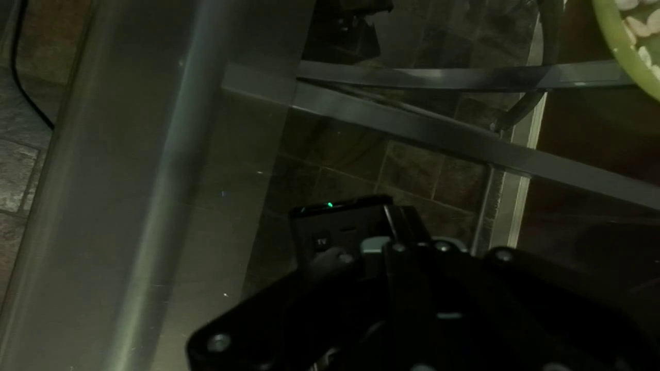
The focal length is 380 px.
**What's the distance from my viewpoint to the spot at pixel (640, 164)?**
~10.0 inches

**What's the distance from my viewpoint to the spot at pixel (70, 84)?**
~7.1 inches

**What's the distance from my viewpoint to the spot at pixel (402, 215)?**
~6.1 inches

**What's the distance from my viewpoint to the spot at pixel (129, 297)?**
~7.7 inches

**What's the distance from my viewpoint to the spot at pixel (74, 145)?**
~7.1 inches

